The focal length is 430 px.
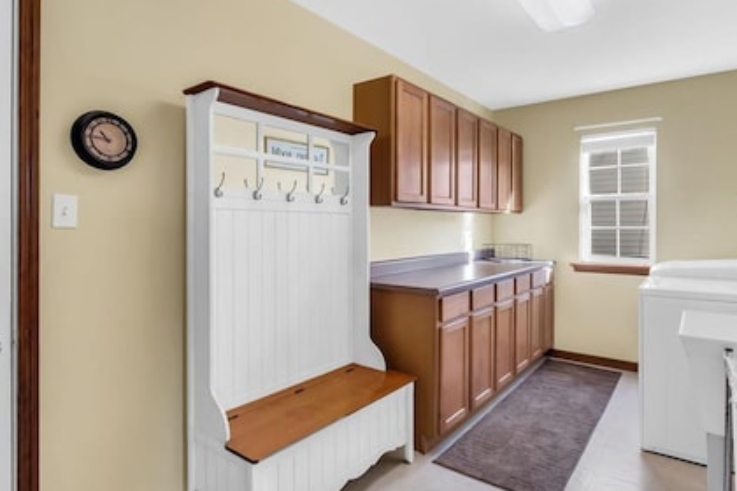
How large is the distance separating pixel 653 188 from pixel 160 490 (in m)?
4.09

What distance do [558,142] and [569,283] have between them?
1.35 meters

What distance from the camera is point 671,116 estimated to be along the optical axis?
3500mm

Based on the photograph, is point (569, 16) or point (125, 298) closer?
point (125, 298)

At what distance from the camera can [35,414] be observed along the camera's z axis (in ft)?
5.01

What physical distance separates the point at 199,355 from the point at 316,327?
64 cm

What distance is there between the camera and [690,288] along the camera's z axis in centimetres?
235

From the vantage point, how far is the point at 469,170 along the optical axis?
344 centimetres

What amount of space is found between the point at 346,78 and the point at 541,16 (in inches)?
46.5

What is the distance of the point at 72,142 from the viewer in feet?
5.19

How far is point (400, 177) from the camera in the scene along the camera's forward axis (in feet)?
8.86

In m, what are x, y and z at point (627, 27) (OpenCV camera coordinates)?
(1.59, -1.34, 2.53)

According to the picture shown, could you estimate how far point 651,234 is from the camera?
12.1ft

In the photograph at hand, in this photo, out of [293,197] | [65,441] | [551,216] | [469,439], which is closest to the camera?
[65,441]

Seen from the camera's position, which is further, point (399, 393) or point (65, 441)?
point (399, 393)

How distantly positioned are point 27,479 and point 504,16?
3.03 m

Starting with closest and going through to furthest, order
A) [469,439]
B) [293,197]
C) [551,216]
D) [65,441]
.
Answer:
[65,441] < [293,197] < [469,439] < [551,216]

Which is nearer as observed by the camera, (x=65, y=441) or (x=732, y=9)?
(x=65, y=441)

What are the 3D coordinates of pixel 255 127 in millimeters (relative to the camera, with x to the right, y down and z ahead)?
(-529, -566, 2049)

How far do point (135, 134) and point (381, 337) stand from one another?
166cm

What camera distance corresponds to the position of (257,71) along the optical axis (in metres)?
2.17

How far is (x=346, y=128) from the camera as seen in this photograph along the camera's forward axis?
2369 millimetres

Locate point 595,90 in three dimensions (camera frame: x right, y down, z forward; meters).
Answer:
(2.06, -1.41, 3.77)
